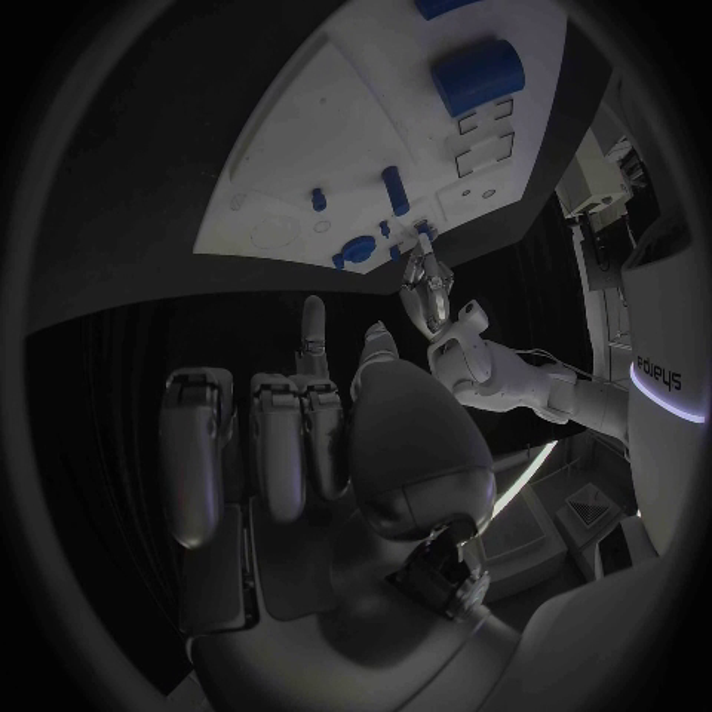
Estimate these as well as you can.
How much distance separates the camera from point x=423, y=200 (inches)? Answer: 9.4 inches
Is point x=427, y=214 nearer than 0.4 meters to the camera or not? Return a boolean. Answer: True
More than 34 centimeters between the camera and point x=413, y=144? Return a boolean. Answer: False
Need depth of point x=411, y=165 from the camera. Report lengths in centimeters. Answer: 15.8 centimeters
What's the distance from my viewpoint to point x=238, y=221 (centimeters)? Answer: 17.5 centimeters
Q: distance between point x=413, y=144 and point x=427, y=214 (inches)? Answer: 5.6 inches
